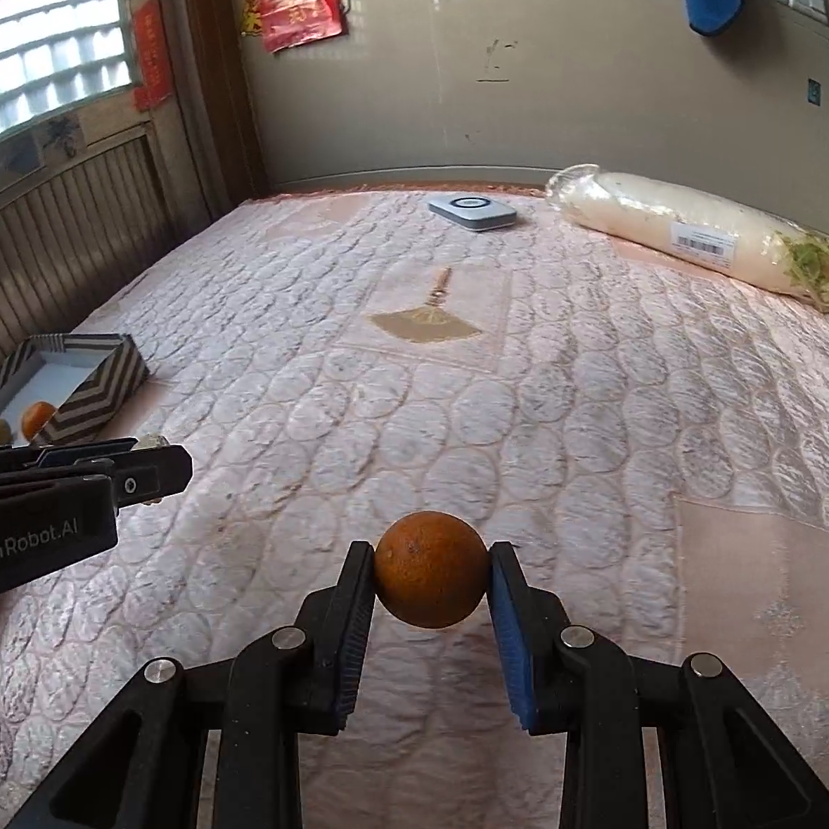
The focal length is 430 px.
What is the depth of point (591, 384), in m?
0.22
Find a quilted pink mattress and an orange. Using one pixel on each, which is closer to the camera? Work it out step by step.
Quilted pink mattress: pixel (698, 455), depth ≈ 17.9 cm
Orange: pixel (432, 560), depth ≈ 10.6 cm
Compare the depths: 10.6 < 17.9
Closer: orange
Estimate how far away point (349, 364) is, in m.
0.25
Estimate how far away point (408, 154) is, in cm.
64.2
